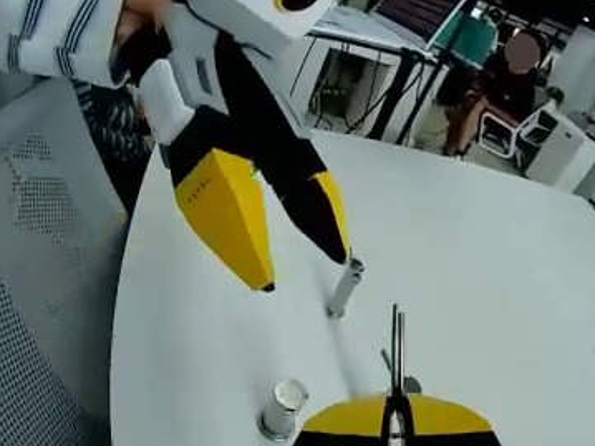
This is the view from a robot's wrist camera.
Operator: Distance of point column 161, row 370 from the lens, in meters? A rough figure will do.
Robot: 0.23m.
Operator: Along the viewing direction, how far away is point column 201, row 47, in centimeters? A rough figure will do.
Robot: 14cm.
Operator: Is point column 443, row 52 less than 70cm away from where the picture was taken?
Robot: No.
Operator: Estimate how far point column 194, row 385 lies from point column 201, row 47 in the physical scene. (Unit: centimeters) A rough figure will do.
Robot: 22cm.
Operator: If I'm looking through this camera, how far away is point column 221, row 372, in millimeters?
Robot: 244mm.
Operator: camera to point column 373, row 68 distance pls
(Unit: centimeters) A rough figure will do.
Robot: 214cm.
